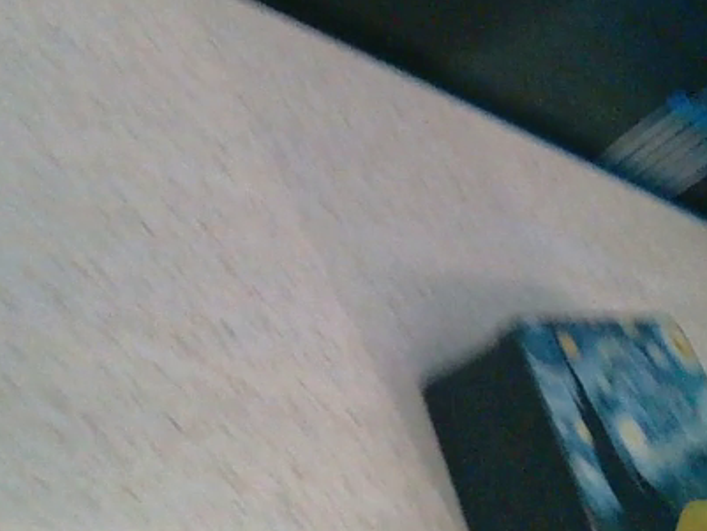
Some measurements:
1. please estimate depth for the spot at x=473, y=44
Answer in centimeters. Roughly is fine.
Close to 58 cm.
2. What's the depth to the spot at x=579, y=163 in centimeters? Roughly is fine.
The camera is 68 cm from the spot at x=579, y=163.
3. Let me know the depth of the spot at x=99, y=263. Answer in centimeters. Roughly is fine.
Close to 31 cm.
